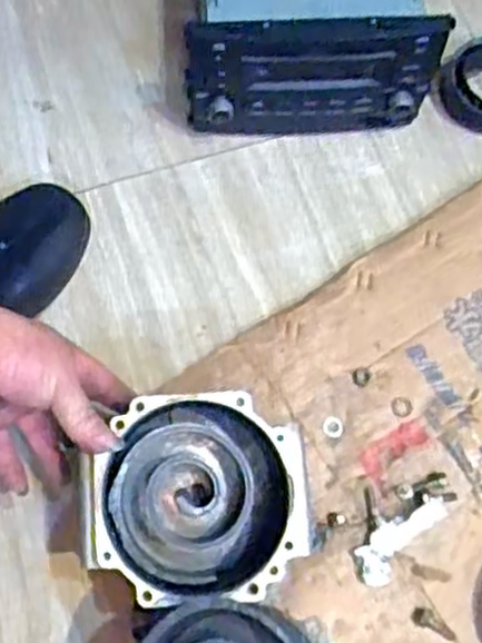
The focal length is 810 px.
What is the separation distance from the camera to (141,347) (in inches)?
26.19

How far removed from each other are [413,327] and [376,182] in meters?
0.146

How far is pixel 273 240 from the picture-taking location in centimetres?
70.7

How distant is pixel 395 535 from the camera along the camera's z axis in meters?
0.612

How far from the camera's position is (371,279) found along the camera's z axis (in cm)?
68.7

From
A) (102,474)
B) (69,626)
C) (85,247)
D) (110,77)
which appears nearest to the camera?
(102,474)

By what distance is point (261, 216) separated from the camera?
28.08 inches

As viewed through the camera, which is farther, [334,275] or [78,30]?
[78,30]

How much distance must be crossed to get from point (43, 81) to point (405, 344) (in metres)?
0.411

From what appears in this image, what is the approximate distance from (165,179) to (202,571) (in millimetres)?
343

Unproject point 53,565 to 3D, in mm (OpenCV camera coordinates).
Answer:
(-138, 178, 602)

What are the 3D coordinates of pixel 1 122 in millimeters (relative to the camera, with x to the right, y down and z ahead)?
(-223, -184, 723)

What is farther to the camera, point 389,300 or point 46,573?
point 389,300

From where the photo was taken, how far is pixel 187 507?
0.542m

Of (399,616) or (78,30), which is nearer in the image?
(399,616)

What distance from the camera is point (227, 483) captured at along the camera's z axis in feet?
1.885

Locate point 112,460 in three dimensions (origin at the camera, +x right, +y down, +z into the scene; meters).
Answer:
(-0.083, 0.089, 0.527)

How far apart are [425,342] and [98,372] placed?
0.280 metres

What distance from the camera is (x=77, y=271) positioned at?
67.4 cm

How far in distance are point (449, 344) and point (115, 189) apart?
0.316 m

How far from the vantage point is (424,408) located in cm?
65.6

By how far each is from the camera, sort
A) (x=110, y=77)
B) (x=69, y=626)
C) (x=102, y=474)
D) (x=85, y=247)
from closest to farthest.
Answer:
(x=102, y=474), (x=69, y=626), (x=85, y=247), (x=110, y=77)

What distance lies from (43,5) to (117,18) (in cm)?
7.6
